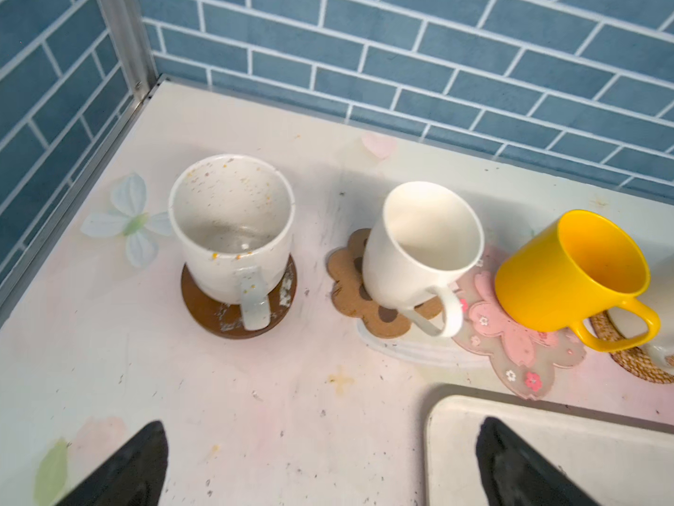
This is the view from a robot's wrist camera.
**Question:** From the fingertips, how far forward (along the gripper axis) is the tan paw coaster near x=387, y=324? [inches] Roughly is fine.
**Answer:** The tan paw coaster near x=387, y=324 is 7 in ahead.

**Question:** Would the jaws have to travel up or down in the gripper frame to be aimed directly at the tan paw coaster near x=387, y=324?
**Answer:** It's down.

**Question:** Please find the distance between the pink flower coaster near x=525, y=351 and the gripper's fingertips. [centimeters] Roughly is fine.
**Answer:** Around 31 cm, I'd say.

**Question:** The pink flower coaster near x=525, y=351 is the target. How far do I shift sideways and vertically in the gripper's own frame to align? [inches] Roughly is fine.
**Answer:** Shift 8 in right and 6 in down.

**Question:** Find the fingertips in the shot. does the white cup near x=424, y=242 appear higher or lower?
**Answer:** In the shot, the white cup near x=424, y=242 appears higher than the fingertips.

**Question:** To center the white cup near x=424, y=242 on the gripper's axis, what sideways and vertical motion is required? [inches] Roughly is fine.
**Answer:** To line the gripper up with the white cup near x=424, y=242 in its own frame, it should move 4 in right and 2 in down.

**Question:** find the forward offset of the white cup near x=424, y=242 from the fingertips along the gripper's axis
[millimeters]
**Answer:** Close to 208 mm.

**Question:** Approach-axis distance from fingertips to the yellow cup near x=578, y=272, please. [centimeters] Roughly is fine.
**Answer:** 16 cm.

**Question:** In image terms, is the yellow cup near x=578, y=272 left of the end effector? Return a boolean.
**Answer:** False

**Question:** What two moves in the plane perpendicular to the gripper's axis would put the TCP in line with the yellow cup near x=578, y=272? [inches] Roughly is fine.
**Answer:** Move the gripper 8 in right and 2 in down.

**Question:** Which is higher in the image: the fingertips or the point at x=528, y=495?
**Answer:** In the image, the fingertips appear higher than the point at x=528, y=495.

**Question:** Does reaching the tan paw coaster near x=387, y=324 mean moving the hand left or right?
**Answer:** Right.

